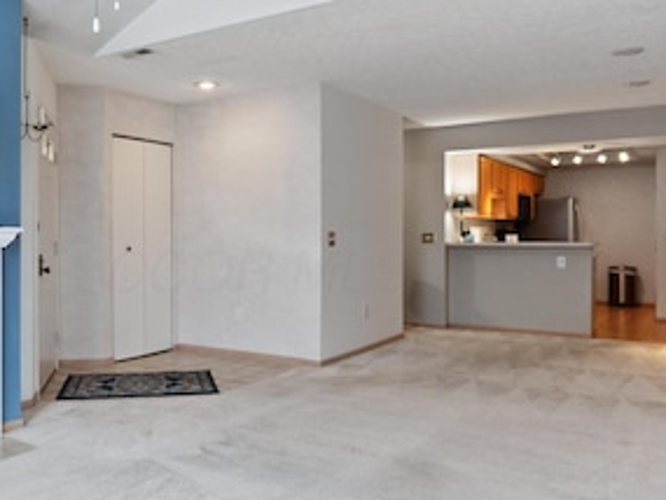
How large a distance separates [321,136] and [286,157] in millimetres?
386

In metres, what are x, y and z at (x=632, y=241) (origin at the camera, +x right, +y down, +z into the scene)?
(5.00, -0.12, 11.82)

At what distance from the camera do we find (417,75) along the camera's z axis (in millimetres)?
5664

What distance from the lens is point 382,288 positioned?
23.2 ft

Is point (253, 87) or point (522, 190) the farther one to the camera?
point (522, 190)

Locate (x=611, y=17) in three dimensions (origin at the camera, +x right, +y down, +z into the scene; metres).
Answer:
(1.67, -1.42, 4.29)

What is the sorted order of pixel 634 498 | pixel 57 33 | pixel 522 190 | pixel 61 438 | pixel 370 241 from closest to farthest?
pixel 634 498 < pixel 61 438 < pixel 57 33 < pixel 370 241 < pixel 522 190

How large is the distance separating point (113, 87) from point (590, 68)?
407 centimetres

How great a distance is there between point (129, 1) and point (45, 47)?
0.93 m

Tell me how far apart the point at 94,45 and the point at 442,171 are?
4.78 m

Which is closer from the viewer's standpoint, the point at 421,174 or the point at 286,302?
the point at 286,302

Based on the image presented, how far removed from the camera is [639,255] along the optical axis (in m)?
11.8

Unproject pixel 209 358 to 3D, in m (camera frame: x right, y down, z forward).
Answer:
(-1.22, 1.04, 6.12)

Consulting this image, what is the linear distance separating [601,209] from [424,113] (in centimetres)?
590

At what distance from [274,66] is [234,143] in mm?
1242

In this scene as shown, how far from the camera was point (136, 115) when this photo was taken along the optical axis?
244 inches

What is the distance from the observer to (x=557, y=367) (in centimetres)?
599

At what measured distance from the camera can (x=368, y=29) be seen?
435cm

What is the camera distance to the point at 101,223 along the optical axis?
5.77 m

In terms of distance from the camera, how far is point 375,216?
684 cm

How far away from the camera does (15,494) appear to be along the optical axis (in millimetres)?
2759

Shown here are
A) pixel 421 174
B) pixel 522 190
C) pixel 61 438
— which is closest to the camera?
pixel 61 438

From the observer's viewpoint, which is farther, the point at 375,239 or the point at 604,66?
the point at 375,239
